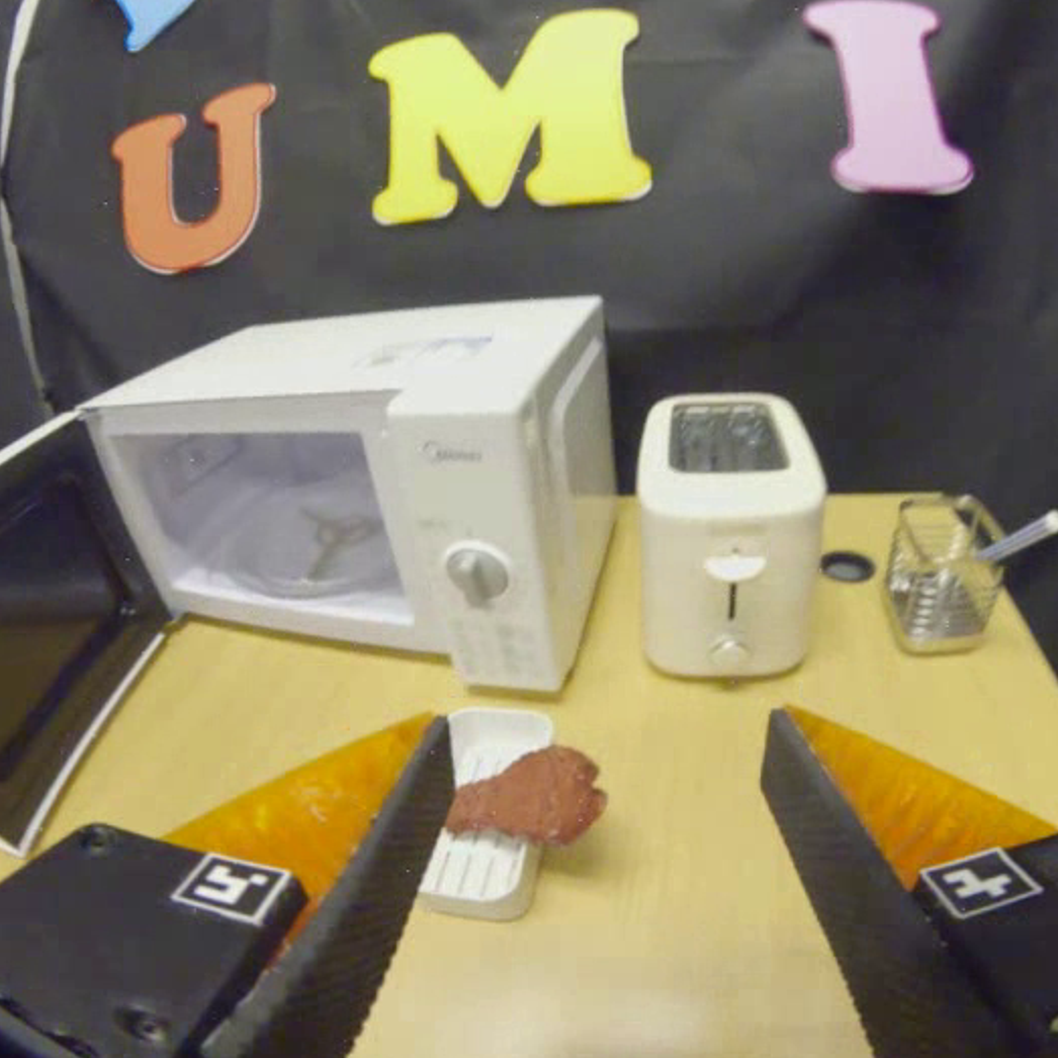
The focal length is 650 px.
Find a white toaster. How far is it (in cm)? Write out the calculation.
Position in the image: (733, 488)
Edges: (642, 535), (820, 535)
Span in pixels = 820 − 642 = 178 px
Real span ≈ 11.4 cm
Distance from the camera = focal length × real span / span in pixels = 650 × 11.4 / 178 = 41.6 cm
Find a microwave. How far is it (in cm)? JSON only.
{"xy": [203, 508], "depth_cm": 58.7}
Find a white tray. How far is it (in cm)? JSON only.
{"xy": [482, 872], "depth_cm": 28.8}
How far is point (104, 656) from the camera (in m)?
0.436
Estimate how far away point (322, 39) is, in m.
0.634
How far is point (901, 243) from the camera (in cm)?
65.2
